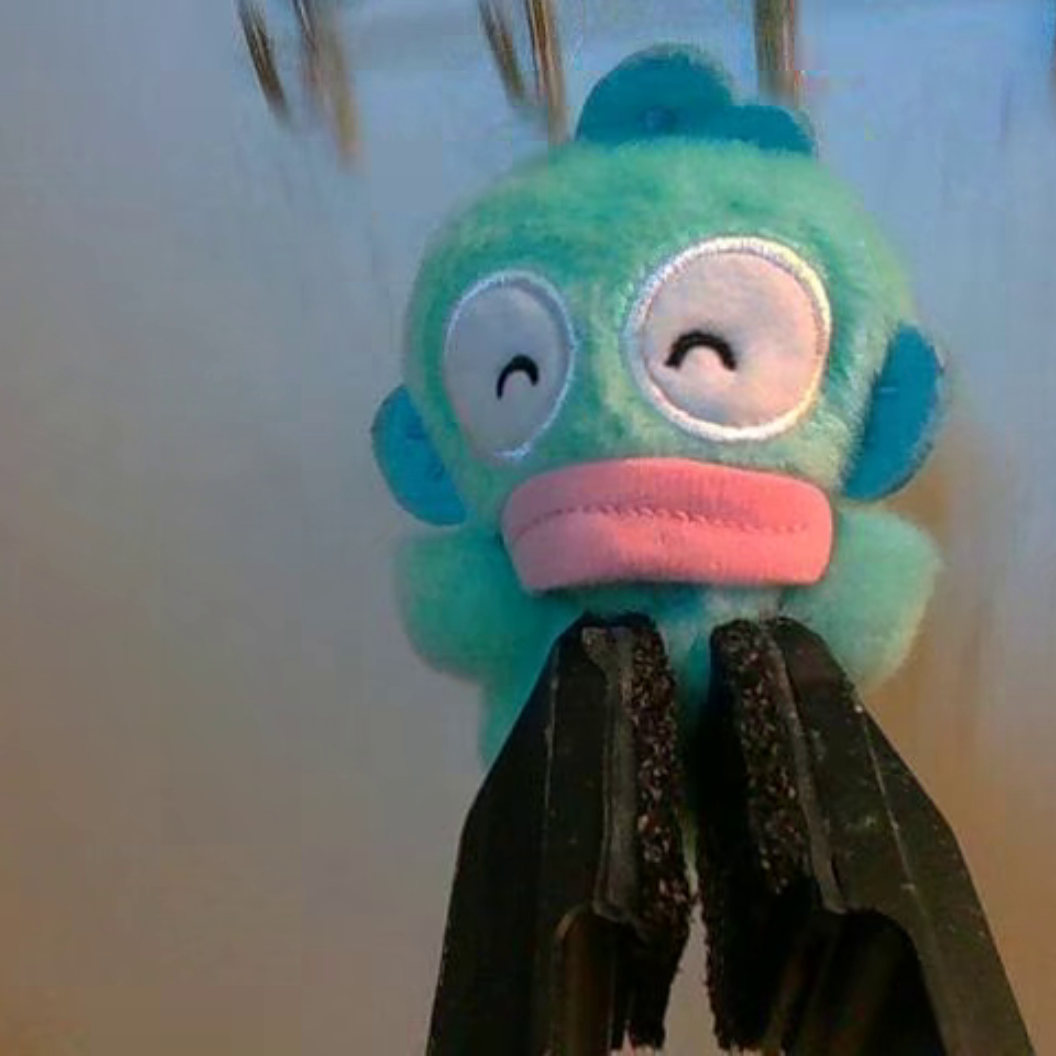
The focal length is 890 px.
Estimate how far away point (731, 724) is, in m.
0.079
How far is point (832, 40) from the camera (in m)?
0.133
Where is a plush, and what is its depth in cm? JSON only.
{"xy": [674, 375], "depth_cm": 9.6}
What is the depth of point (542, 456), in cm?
10.0
